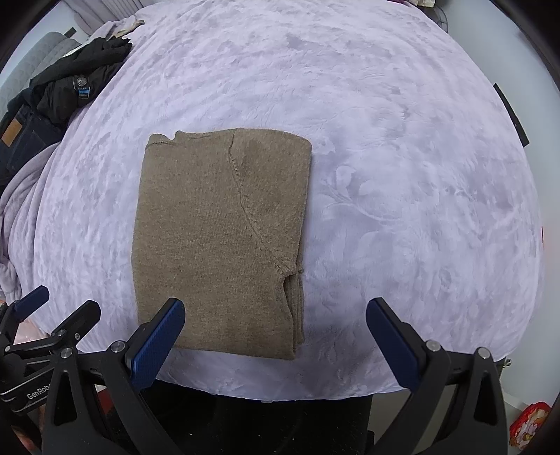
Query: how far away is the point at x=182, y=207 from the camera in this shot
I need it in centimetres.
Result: In this image, the depth of the point at x=182, y=207 is roughly 22 centimetres.
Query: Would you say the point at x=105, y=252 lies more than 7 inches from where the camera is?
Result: yes
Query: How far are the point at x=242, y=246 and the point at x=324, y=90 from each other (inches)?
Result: Going straight from the point at x=242, y=246 to the point at x=324, y=90 covers 11 inches.
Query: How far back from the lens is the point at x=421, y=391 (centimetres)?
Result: The range from the camera to the point at x=421, y=391 is 4 centimetres.
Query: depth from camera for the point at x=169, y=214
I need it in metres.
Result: Along the camera's viewing axis, the point at x=169, y=214 is 0.22 metres out.
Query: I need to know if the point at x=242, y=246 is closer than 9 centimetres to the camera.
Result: no
